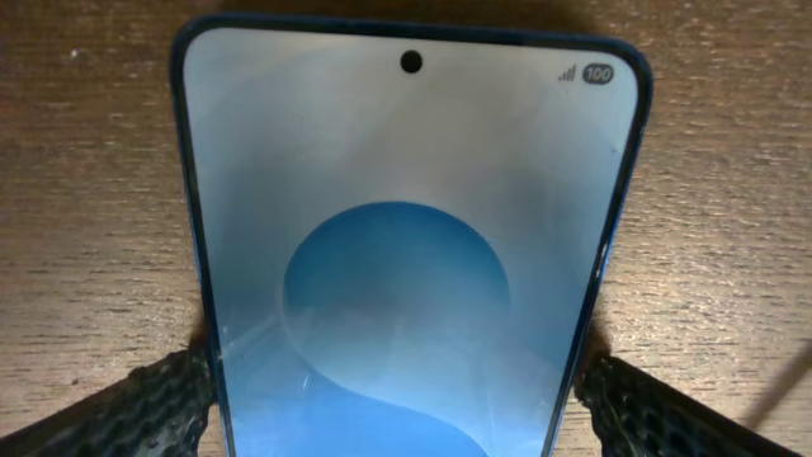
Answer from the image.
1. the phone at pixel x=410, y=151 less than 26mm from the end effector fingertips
no
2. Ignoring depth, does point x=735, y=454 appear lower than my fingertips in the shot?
yes
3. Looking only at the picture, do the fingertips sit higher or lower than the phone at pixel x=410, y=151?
lower
